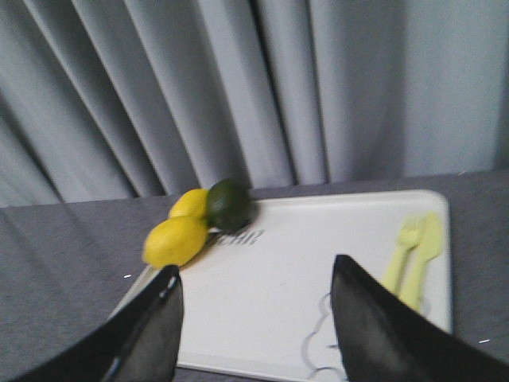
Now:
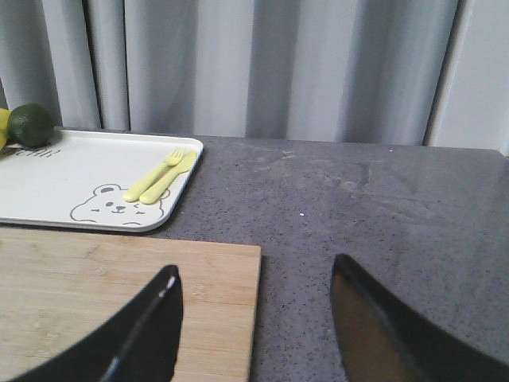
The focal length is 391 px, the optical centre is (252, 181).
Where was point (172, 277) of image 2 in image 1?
on the gripper
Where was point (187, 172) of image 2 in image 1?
[439, 256]
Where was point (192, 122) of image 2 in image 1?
[404, 154]
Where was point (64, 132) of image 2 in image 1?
[260, 203]
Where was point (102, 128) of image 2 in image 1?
[297, 183]
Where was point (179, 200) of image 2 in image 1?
[453, 319]
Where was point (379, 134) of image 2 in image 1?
out of view
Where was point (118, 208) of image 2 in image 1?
hidden
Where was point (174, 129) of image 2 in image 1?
[381, 167]
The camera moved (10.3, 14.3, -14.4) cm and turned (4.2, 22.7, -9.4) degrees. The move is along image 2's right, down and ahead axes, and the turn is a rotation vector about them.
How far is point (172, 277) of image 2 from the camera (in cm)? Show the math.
Same point in image 1: it moves with the camera, so can't triangulate
Estimated depth ≈ 10.2 cm
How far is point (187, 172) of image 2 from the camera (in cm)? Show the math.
Same point in image 1: (439, 256)
Lens distortion: small
Without the rotation = (439, 256) rotated by (-4.2, -22.7, 9.4) degrees = (258, 293)
Disparity in y = 293 - 172 = 121 px
Pixels from centre = 293 - 181 = 112 px
Depth = (focal length · move down - pixels from centre · move ahead) / disparity = (391 · 14.3 - 112 · (-14.4)) / 121 = (5591.3 - (-1612.8)) / 121 = 7204.1 / 121 = 59.5 cm
